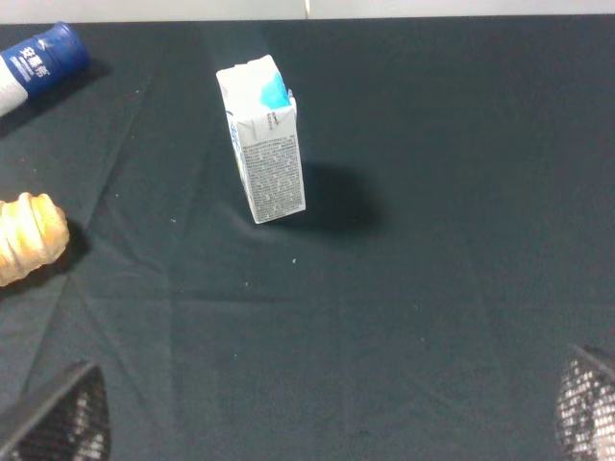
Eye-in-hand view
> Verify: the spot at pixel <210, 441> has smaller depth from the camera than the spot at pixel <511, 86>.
yes
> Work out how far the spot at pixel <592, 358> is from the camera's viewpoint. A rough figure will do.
10 cm
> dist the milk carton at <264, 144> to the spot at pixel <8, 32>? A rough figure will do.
45 cm
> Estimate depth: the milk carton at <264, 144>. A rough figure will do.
41 cm
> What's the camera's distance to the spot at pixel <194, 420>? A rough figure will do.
38 cm
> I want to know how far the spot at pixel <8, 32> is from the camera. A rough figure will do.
68 cm
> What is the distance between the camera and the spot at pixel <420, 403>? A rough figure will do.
38 cm
